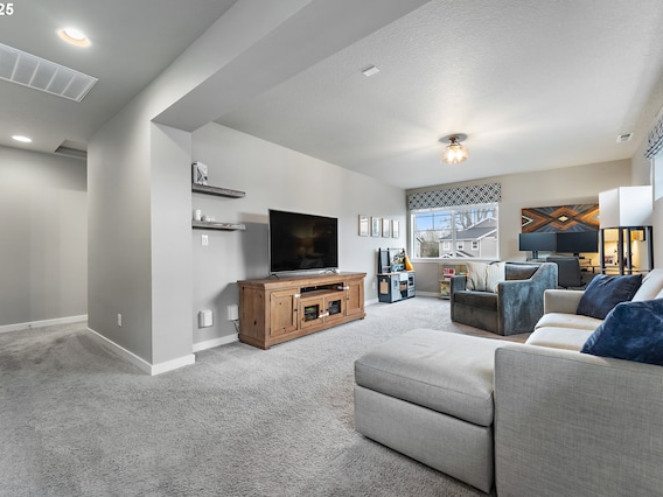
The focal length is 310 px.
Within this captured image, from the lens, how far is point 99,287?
345 cm

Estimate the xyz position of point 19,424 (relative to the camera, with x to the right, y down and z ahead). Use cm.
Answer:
(-186, 105, 184)

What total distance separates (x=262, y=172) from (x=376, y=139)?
61.0 inches

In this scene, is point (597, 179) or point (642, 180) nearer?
point (642, 180)

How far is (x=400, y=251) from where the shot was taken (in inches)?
259

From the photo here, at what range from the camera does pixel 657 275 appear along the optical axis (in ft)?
6.88

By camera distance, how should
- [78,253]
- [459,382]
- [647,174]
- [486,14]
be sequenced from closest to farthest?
[459,382] → [486,14] → [647,174] → [78,253]

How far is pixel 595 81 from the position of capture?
2562mm

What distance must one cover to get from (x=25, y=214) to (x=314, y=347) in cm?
429

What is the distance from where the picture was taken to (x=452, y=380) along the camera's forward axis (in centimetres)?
134

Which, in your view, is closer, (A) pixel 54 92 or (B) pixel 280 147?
(A) pixel 54 92

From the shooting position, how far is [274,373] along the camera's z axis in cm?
254

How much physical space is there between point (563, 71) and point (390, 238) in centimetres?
429

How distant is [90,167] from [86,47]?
2013 mm

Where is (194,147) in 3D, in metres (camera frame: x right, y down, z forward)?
(-1.45, -1.07, 3.26)

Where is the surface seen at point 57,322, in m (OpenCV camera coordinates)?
(-3.86, 1.05, 4.36)

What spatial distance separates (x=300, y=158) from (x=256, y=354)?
2.81 metres

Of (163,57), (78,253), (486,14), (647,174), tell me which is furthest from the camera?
(78,253)

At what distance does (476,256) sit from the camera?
20.8 ft

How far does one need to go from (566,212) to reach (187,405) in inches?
245

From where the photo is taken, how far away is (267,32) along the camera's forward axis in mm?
1559

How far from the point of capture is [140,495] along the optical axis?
1.28 m
